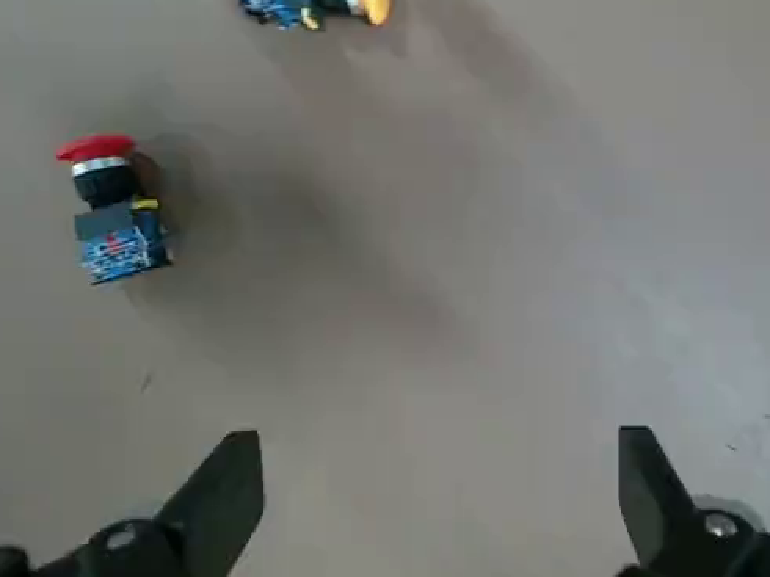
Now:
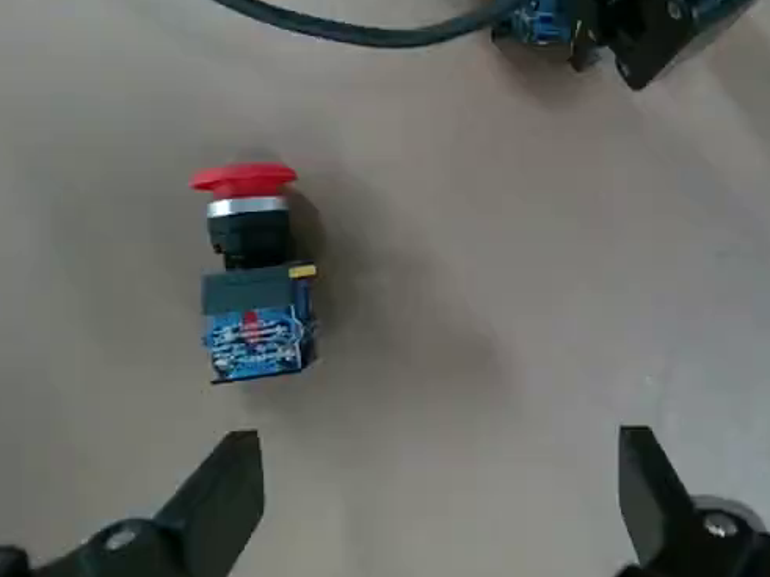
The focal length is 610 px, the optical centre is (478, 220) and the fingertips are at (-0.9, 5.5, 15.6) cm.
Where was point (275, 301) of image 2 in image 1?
[126, 226]
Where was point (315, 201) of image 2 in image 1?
[151, 154]
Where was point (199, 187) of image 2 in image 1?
[62, 157]
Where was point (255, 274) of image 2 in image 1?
[110, 209]
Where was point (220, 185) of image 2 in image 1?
[76, 153]
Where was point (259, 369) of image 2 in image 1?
[121, 270]
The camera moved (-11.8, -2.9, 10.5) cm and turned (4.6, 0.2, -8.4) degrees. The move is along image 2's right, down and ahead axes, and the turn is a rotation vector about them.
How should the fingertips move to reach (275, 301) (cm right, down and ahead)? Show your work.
Same point in image 1: (126, 226)
Lens distortion: small
Without the rotation = (126, 226) rotated by (-4.6, -0.2, 8.4) degrees = (122, 223)
Parallax in x = 122 - 275 = -153 px
Pixels from centre = 122 - 478 = -356 px
Depth = (focal length * move right - pixels from centre * move ahead) / parallax = (610 * (-11.8) - (-356) * 10.5) / (-153) = (-7198 - (-3738)) / (-153) = -3460 / (-153) = 22.6 cm
Right of the camera = (x - centre x) * depth / focal length = (275 - 478) * 22.6 / 610 = -7.5 cm
Down from the camera = (y - centre y) * depth / focal length = (301 - 220) * 22.6 / 610 = 3.0 cm
From the fingertips = (right, down, depth) - fingertips = (-7.5, 3.0, 22.6) - (-0.9, 5.5, 15.6) = (-6.6, -2.5, 7.0) cm
Is that point where the fingertips would close? no
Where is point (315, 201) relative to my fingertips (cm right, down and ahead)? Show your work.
Same point in image 1: (151, 154)
Lens distortion: small
Without the rotation = (151, 154) rotated by (-4.6, -0.2, 8.4) degrees = (161, 156)
Parallax in x = 161 - 315 = -154 px
Pixels from centre = 161 - 478 = -317 px
Depth = (focal length * move right - pixels from centre * move ahead) / parallax = (610 * (-11.8) - (-317) * 10.5) / (-154) = (-7198 - (-3328.5)) / (-154) = -3869.5 / (-154) = 25.1 cm
Right of the camera = (x - centre x) * depth / focal length = (315 - 478) * 25.1 / 610 = -6.7 cm
Down from the camera = (y - centre y) * depth / focal length = (201 - 220) * 25.1 / 610 = -0.8 cm
From the fingertips = (right, down, depth) - fingertips = (-6.7, -0.8, 25.1) - (-0.9, 5.5, 15.6) = (-5.8, -6.3, 9.5) cm
Is that point where the fingertips would close? no
